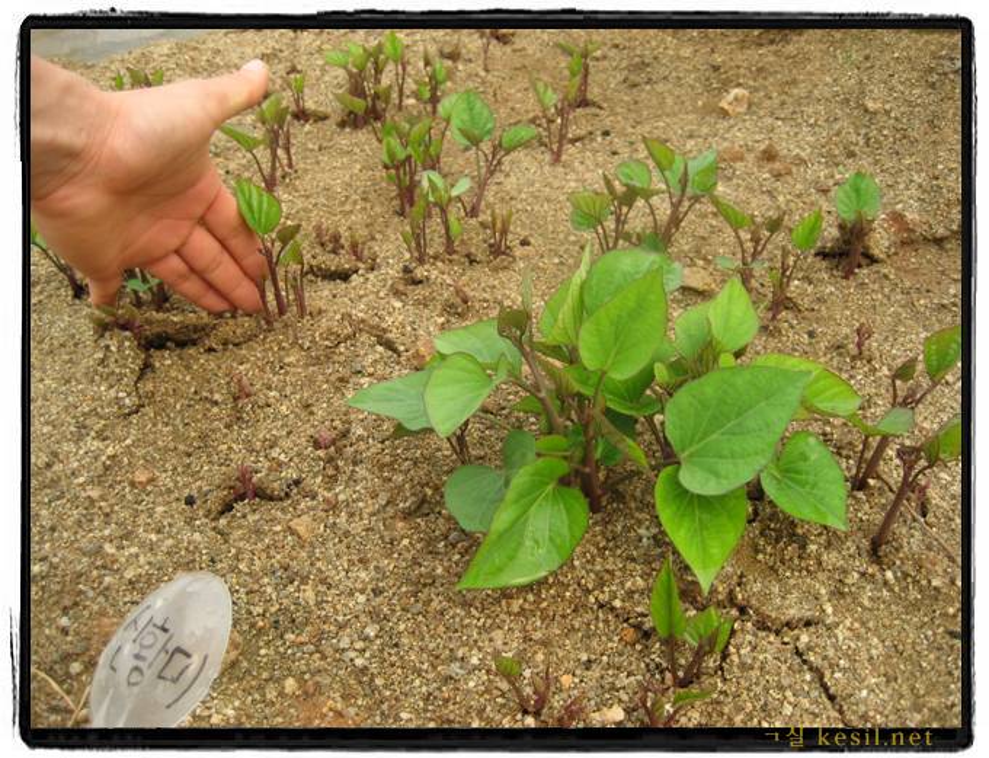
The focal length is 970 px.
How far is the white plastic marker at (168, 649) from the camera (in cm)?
35.7
